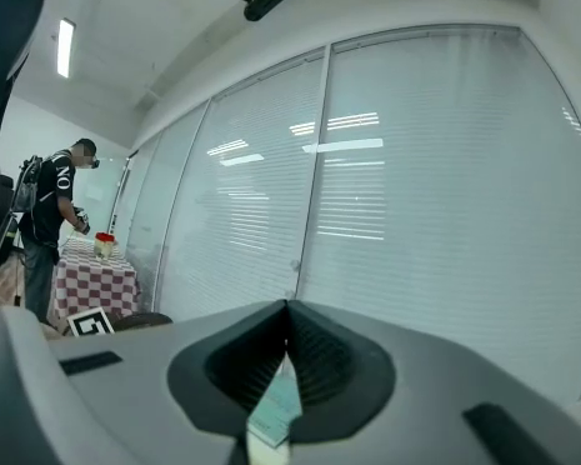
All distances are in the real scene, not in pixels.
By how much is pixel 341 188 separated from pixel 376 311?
1.367 feet

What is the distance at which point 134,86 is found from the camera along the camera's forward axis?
85.75 inches

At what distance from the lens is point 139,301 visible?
1385 mm

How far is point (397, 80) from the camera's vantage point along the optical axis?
54.4 cm

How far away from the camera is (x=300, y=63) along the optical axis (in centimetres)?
82.2

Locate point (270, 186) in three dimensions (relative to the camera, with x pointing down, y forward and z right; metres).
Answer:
(-0.198, 0.801, -0.088)

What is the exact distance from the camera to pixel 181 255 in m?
1.116

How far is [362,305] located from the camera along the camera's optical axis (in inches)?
21.70

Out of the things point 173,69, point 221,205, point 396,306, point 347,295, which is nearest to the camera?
point 396,306

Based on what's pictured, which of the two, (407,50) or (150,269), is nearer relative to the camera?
(407,50)

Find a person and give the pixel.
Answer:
(58, 213)

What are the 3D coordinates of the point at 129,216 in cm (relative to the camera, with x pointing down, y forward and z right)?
(-14.4, 202.7, -211.0)

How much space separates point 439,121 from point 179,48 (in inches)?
118.90

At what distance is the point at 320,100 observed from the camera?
71.7 centimetres

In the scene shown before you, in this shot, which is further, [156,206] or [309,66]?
[156,206]

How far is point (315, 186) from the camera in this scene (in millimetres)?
688

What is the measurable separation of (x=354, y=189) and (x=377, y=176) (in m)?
0.090

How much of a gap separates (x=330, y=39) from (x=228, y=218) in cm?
113.3
